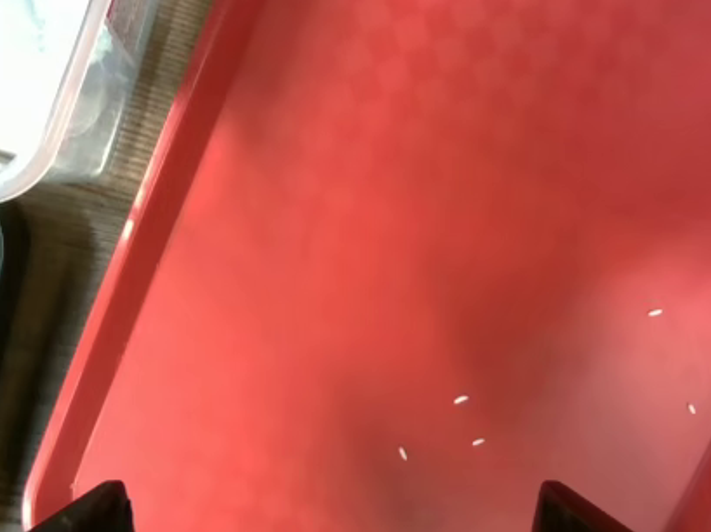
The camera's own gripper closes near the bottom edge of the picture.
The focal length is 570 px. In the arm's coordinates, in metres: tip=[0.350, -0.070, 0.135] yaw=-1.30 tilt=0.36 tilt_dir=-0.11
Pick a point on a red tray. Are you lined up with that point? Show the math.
Red tray: pixel (470, 178)
Going straight down, the gripper lands at: (288, 348)
Gap right in the picture ≈ 0.076 m
Gap up in the picture ≈ 0.071 m
Picture right, in the arm's axes = (cos(yaw), sin(yaw)) = (cos(-1.30), sin(-1.30)) = (0.267, -0.964)
Picture up, in the arm's axes = (-sin(yaw), cos(yaw)) = (0.964, 0.267)
Move = gap right * picture right + gap up * picture up = 0.076 * (0.267, -0.964) + 0.071 * (0.964, 0.267) = (0.089, -0.054) m
Target = tip + move = (0.350, -0.070) + (0.089, -0.054) = (0.439, -0.124) m
Distance to move = sqrt(0.089^2 + (-0.054)^2) = 0.104 m
Lined up (within 0.02 m)? 0.104 >= 0.02, so no
